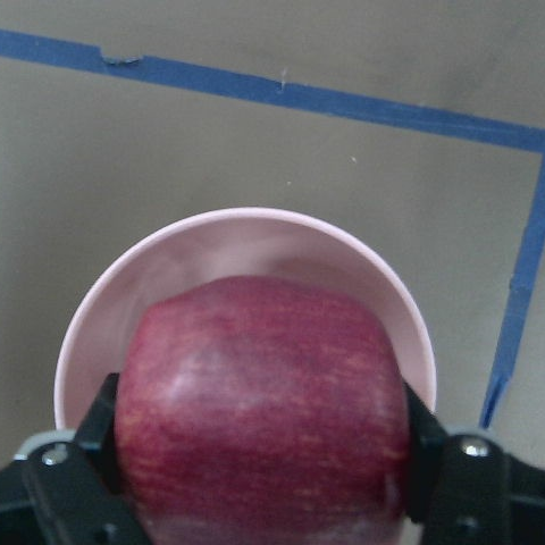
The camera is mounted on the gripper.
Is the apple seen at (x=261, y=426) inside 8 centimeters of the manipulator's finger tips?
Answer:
yes
